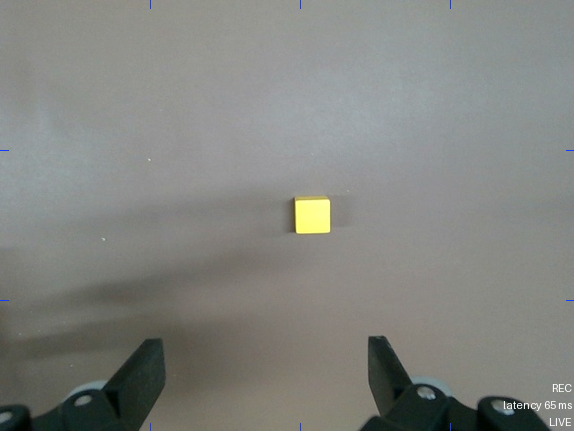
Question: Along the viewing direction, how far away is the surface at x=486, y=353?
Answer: 23.7 inches

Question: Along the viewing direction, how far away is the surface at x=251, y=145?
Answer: 21.1 inches

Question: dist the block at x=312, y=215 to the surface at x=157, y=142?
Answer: 10.4 inches

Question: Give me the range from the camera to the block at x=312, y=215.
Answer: 20.2 inches

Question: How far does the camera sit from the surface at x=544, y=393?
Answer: 24.2 inches

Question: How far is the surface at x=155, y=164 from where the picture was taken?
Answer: 21.2 inches

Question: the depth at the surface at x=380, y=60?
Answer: 20.2 inches

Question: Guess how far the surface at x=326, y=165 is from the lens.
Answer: 21.3 inches

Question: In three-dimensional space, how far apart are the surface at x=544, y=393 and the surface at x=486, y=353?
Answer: 5.4 inches

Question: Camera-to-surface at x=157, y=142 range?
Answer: 21.0 inches

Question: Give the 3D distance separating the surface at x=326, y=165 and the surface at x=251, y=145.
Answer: 4.7 inches

